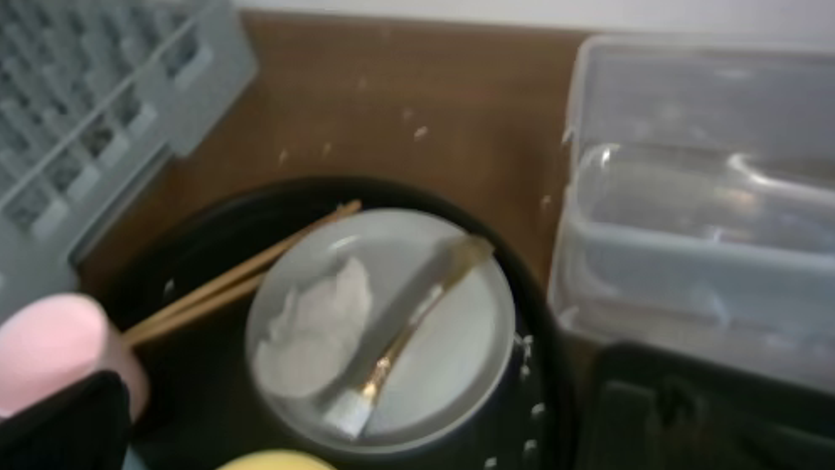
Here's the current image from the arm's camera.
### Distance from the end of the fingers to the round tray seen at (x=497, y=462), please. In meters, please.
My estimate: 0.28 m.

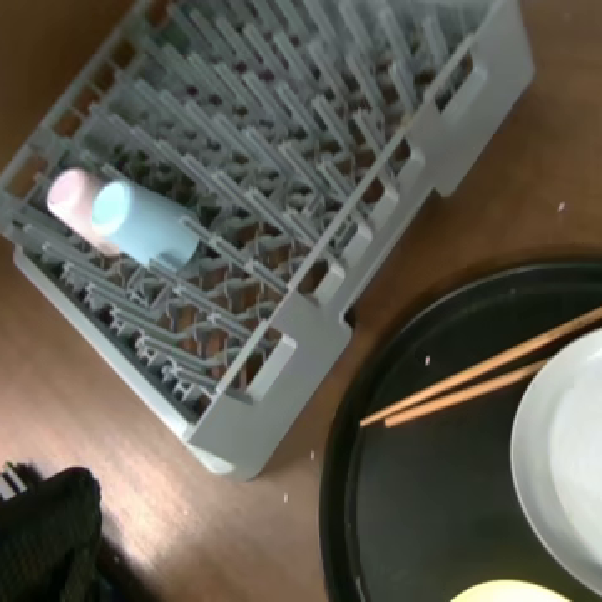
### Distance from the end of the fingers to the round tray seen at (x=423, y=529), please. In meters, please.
My estimate: 0.35 m.

